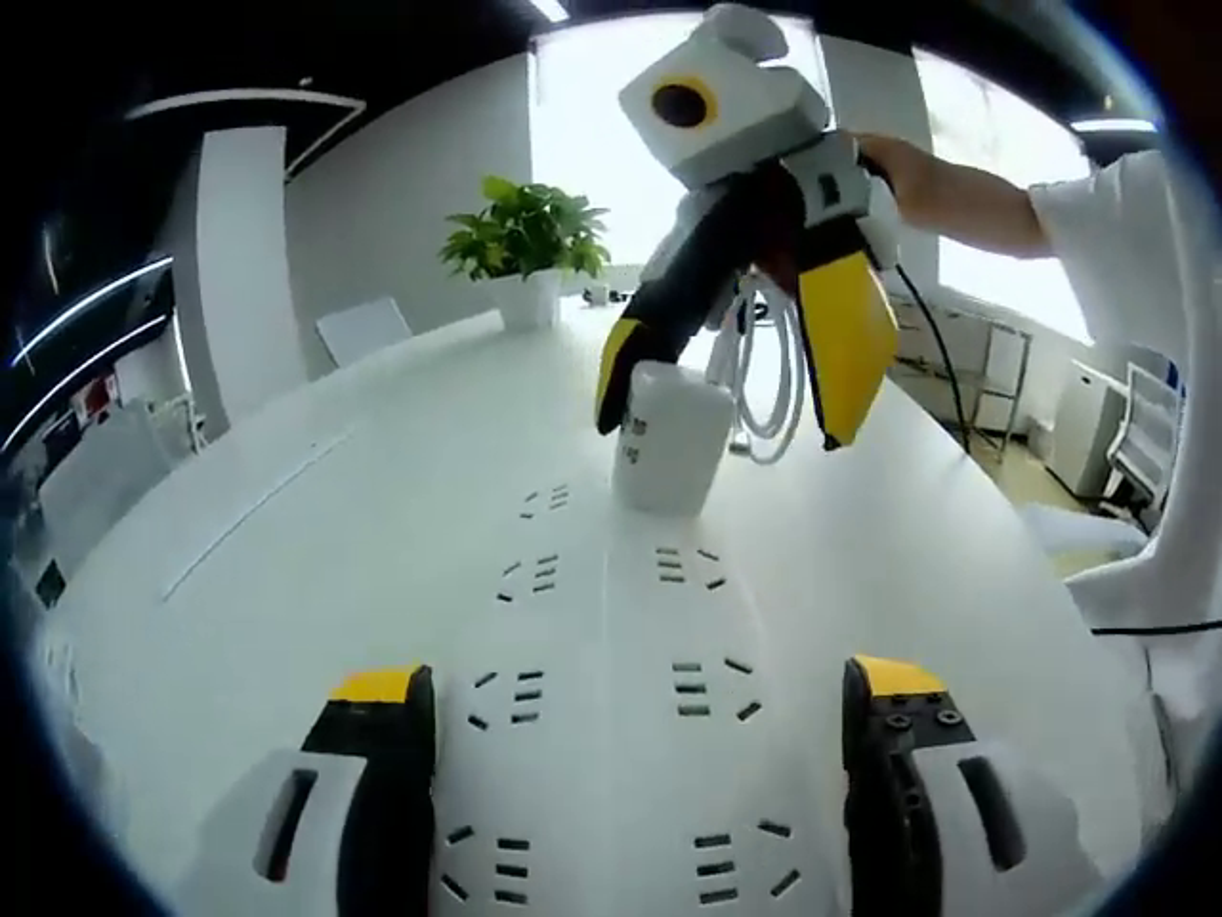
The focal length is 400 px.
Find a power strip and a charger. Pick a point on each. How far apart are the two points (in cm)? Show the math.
Power strip: at (608, 707), depth ≈ 8.4 cm
Charger: at (673, 436), depth ≈ 12.8 cm
Offset across the image ≈ 7.0 cm
Depth offset = 12.8 - 8.4 = 4.4 cm
Straight-line distance = √(offset across the image² + depth offset²) = √(7.0² + 4.4²) = 8.3 cm
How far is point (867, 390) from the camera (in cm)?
8.3
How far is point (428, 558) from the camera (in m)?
0.180
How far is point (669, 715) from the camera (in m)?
0.083
